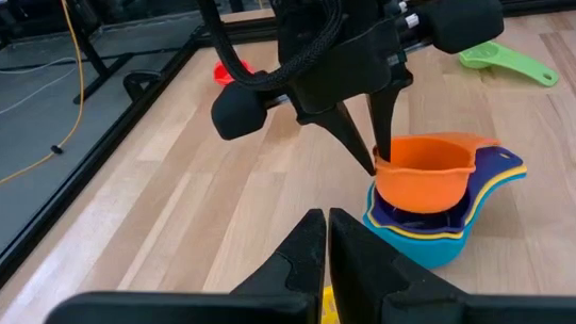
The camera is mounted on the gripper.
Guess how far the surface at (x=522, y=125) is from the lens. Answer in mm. The depth is 388 mm.
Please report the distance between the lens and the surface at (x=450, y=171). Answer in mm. 232 mm or so.
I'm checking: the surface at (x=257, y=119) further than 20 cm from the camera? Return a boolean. True
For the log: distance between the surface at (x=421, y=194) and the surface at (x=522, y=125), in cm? Roughly 23.7 cm.
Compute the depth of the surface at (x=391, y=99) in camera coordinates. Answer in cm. Depth: 22.8 cm.
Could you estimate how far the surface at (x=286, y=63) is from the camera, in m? Roughly 0.170 m from the viewpoint.
